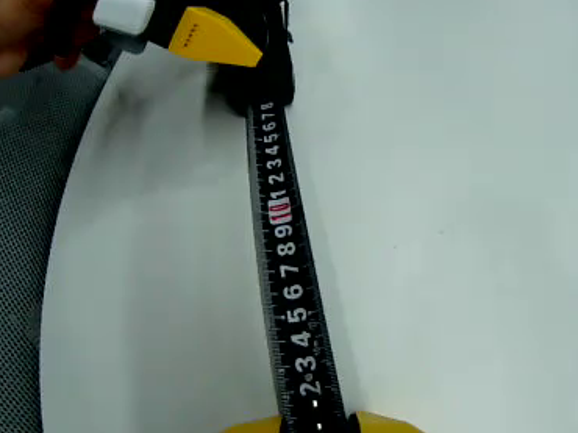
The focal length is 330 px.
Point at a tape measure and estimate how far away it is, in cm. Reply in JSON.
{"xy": [303, 365], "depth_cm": 12.0}
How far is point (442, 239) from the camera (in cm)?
15.4
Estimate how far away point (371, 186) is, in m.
0.169
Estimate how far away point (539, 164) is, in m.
0.166
